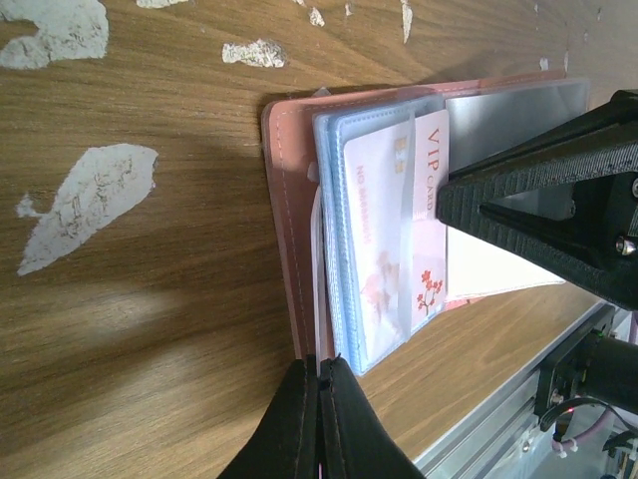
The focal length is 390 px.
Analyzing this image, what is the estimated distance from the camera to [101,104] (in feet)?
0.275

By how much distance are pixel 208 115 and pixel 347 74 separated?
2.06 inches

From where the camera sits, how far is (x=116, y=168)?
0.088 m

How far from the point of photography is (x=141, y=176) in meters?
0.092

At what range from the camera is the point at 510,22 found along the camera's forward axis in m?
0.194

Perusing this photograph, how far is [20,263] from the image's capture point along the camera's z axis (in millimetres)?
80

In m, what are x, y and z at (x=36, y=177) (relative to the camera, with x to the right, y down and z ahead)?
(-0.057, -0.014, 0.079)

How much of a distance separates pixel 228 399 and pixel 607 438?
758mm

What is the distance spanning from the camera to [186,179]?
10.0cm

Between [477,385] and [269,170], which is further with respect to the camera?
[477,385]

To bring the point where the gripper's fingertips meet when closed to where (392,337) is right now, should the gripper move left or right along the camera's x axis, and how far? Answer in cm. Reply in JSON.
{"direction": "right", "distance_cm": 2.8}

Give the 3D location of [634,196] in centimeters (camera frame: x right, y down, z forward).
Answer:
(10.2, -1.5, 12.4)

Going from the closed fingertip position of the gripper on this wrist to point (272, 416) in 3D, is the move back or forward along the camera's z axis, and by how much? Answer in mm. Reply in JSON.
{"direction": "back", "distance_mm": 31}

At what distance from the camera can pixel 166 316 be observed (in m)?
0.103

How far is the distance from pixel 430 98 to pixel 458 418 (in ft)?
0.634

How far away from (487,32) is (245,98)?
0.450ft

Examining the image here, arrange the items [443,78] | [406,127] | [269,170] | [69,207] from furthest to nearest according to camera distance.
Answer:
[443,78] > [406,127] > [269,170] > [69,207]

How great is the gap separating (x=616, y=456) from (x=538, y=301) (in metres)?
0.619

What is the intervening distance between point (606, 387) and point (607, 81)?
0.269 m

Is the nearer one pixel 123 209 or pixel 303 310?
pixel 123 209

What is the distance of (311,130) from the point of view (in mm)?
117

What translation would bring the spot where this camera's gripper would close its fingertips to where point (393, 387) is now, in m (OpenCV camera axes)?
(0.035, 0.033, 0.088)

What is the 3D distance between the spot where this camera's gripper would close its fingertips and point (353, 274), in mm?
42

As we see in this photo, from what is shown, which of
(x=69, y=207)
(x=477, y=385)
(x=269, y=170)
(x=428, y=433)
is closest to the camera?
(x=69, y=207)

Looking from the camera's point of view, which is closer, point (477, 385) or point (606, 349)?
point (477, 385)

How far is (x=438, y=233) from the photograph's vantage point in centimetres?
16.1

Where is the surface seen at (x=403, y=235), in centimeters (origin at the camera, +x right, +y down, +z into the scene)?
(3.2, -0.3, 14.4)
